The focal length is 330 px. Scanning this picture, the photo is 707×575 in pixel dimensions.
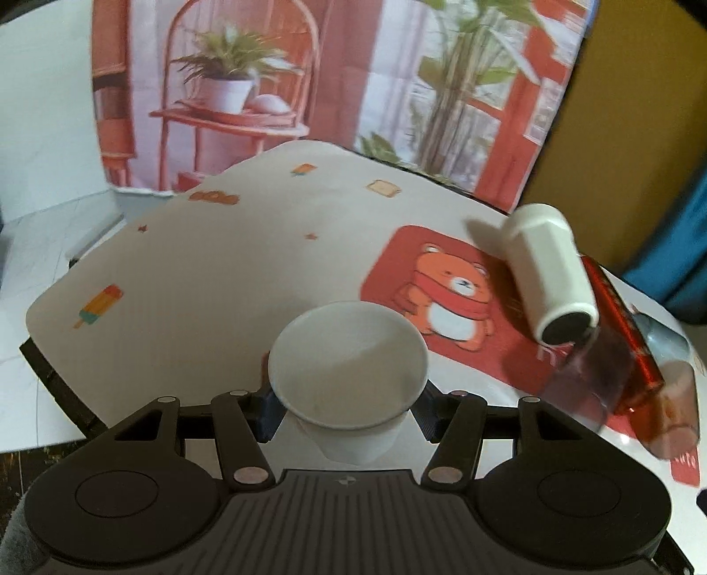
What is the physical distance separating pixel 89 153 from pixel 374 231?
1.396 meters

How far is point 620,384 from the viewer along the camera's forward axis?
186 millimetres

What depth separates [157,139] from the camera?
0.732 metres

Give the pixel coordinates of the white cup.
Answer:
[349,376]

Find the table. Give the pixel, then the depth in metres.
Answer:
(199, 266), 0.271 metres

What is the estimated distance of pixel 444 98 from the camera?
54.7 centimetres

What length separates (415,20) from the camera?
448 mm

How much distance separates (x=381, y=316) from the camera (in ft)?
0.467

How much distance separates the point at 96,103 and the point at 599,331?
124.3 centimetres

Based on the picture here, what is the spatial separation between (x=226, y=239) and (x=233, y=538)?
295 mm

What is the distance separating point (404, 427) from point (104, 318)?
24.2 cm

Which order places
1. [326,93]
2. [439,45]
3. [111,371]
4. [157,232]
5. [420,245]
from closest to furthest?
[111,371] < [157,232] < [420,245] < [439,45] < [326,93]

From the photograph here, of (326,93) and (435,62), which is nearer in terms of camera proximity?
(435,62)

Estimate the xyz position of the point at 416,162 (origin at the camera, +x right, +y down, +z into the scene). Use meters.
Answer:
(0.149, -0.295, 0.660)

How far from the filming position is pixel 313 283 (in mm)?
281

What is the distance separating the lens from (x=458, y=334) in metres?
0.271

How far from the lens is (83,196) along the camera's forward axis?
113.2cm

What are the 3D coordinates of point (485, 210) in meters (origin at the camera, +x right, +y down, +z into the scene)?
(0.208, -0.132, 0.455)

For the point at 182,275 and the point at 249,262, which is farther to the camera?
the point at 249,262
